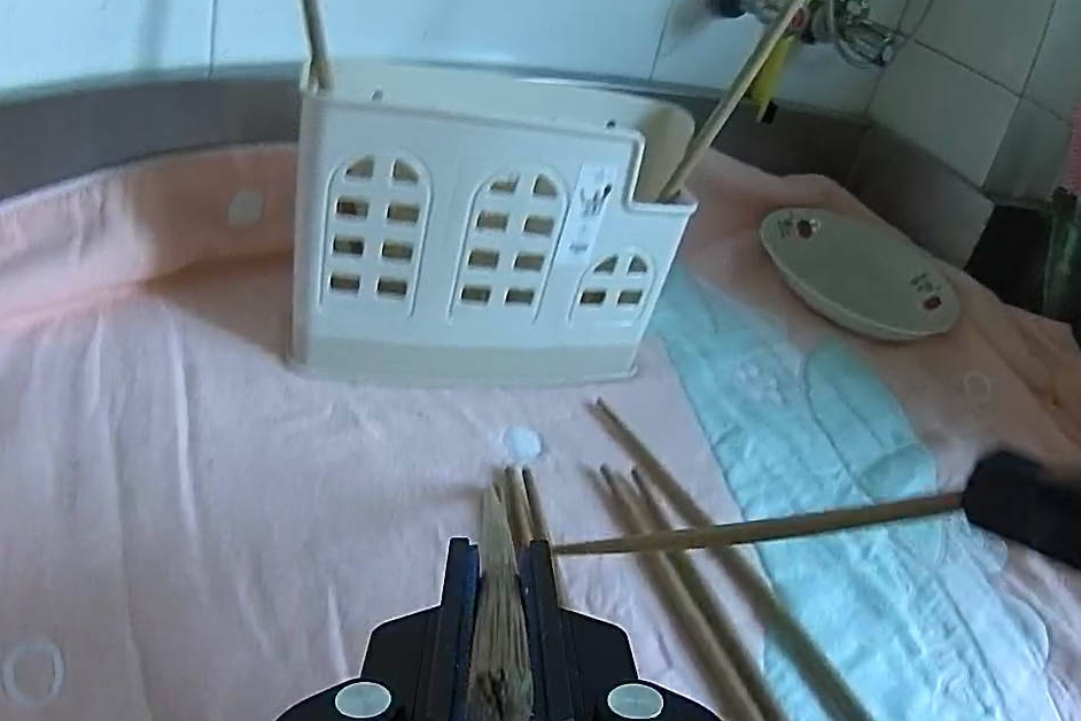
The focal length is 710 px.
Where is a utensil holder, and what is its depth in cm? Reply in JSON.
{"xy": [483, 250], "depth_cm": 31.6}
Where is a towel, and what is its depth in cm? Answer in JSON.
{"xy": [36, 446], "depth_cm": 26.4}
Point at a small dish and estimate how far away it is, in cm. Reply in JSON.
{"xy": [862, 285], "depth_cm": 54.5}
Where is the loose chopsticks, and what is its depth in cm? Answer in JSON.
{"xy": [678, 560], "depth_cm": 29.3}
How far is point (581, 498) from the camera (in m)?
0.316
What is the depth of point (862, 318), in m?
0.463
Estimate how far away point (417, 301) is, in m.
0.327
